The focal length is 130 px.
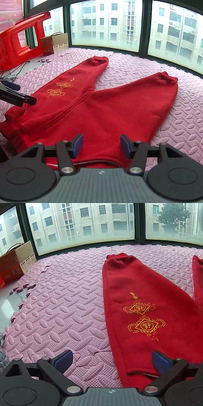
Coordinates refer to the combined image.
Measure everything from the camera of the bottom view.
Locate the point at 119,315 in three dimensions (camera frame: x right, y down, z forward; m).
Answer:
(0.029, 0.019, 0.217)

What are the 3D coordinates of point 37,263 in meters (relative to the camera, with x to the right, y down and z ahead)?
(-0.335, -0.220, 0.611)

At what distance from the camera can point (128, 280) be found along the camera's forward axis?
30.9 centimetres

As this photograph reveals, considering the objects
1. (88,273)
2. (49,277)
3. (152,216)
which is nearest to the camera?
(88,273)

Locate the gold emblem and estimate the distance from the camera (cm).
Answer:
[144,326], 19.5 cm

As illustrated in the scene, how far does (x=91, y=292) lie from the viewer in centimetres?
30.8

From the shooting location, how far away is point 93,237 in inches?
25.42

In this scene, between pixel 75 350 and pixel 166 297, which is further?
pixel 166 297

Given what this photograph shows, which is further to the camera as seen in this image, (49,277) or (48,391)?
(49,277)

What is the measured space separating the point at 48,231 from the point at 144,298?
651 mm

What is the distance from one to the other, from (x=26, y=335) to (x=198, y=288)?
380 mm

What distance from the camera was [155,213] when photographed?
1.729 feet

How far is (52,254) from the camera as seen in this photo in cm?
66.7

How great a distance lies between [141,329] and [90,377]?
101 mm

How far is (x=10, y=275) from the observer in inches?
20.57

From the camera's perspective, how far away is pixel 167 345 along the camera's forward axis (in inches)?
6.25

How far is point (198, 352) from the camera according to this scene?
0.452 ft

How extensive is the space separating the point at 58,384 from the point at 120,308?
185 mm
